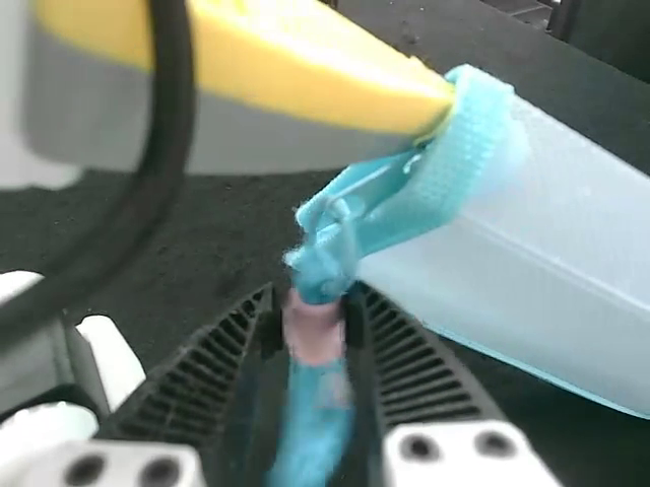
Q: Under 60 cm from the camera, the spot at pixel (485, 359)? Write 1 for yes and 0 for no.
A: 1
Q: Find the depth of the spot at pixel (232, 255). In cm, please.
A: Approximately 29.3 cm.
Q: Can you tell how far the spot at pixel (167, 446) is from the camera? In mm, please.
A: Depth: 81 mm.
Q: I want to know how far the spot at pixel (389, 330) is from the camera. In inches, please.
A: Maybe 4.2 in.
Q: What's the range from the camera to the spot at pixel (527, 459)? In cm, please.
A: Roughly 7.5 cm.
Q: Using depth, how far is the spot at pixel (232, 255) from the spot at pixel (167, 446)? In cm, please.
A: Just about 21.8 cm.
